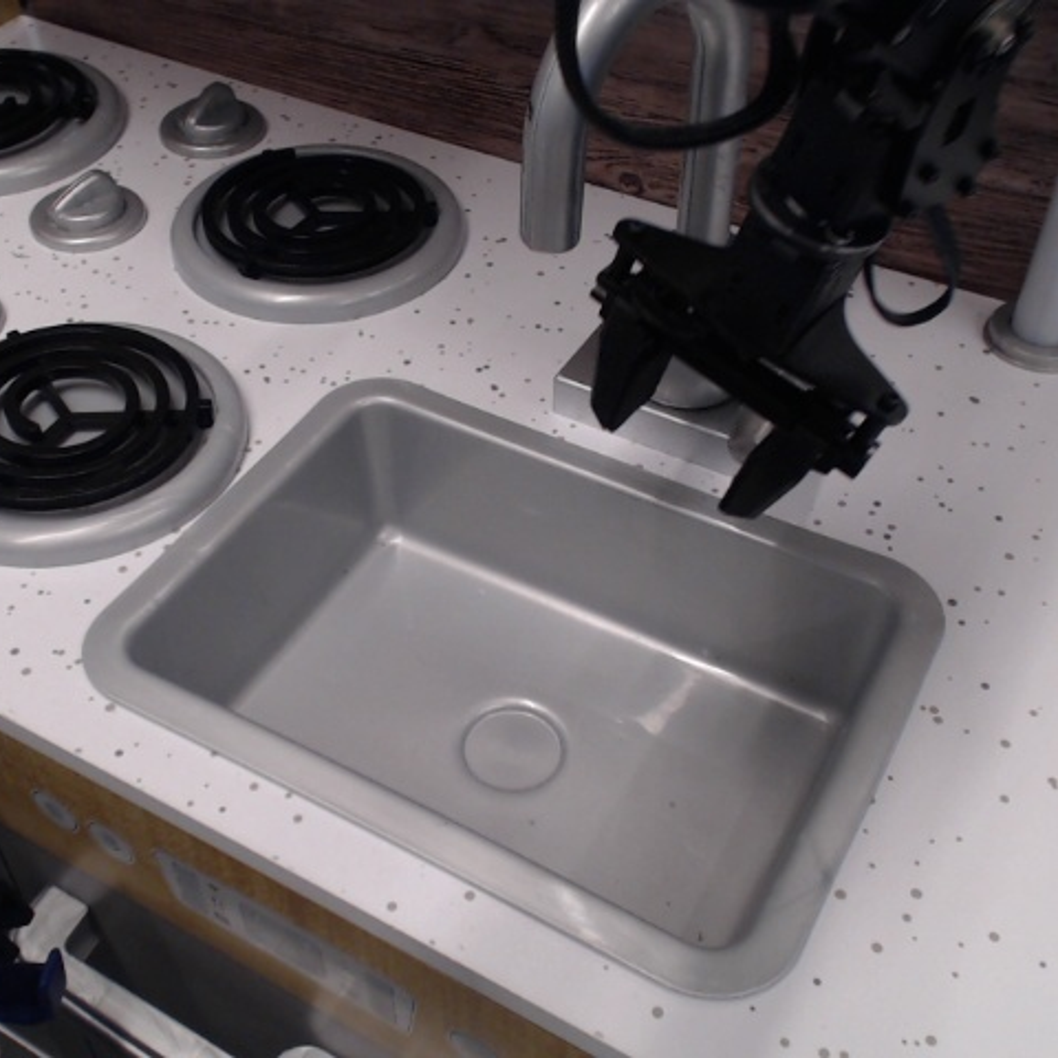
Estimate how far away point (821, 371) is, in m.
0.39
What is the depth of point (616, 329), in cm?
41.6
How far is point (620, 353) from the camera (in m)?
0.42
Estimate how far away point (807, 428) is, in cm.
39.5
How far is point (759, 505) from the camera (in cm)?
42.2
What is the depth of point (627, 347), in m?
0.42
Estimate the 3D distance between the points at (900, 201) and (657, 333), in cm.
9.5
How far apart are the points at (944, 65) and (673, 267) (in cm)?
11.1
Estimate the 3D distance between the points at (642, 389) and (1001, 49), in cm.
16.7
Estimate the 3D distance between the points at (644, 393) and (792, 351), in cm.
7.4
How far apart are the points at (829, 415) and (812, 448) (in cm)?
1.1
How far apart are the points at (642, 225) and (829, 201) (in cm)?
7.6
